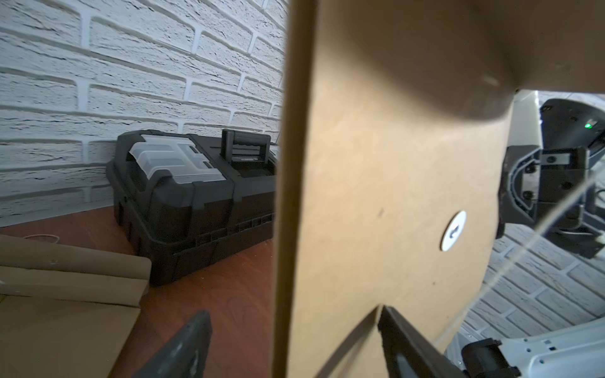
Q1. How far must the jaws travel forward to reach the level of the black toolbox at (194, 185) in millimeters? Number only.
A1. 214

Q2. In order to align with the black toolbox, should the arm translate left or right?
A2. left

